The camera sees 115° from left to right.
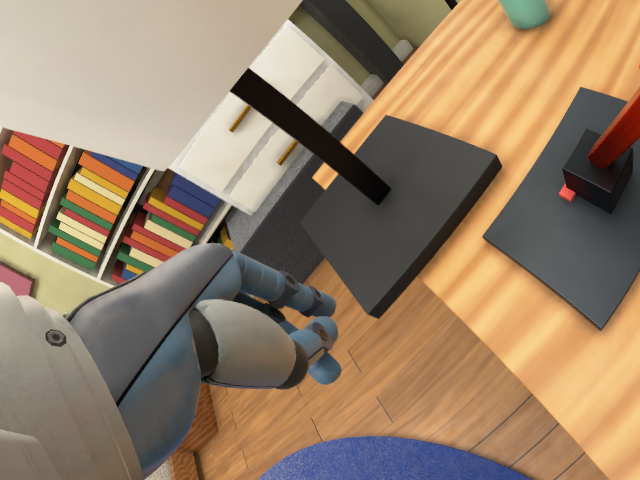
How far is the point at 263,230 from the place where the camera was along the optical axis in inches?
57.79

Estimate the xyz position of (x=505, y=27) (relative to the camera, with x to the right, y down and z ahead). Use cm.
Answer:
(32.8, -37.5, 40.6)

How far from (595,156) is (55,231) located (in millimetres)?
2040

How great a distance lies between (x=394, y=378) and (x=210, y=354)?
116.9 cm

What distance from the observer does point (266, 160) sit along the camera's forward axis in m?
1.444

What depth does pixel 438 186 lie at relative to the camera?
36.1cm

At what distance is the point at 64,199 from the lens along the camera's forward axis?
4.213 ft

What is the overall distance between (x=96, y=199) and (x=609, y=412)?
6.189 feet

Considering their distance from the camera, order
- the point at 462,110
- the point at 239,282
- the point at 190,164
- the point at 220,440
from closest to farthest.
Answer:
the point at 239,282, the point at 462,110, the point at 190,164, the point at 220,440

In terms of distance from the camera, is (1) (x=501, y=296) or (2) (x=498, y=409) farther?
(2) (x=498, y=409)

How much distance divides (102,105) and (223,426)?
2007mm

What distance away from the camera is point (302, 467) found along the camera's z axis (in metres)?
1.145

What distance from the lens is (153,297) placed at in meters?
0.068

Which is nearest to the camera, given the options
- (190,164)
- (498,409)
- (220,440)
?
(498,409)

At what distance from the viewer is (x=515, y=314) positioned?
25.6 cm

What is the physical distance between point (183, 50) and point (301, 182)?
50.04 inches

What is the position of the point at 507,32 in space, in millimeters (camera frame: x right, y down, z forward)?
(323, -358, 399)

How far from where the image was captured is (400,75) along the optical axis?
22.49 inches

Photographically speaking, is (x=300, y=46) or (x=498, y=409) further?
(x=300, y=46)

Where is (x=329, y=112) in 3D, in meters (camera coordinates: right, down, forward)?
(0.045, -0.610, 1.438)

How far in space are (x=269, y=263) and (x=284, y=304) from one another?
1447 mm

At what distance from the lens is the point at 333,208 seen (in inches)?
19.43
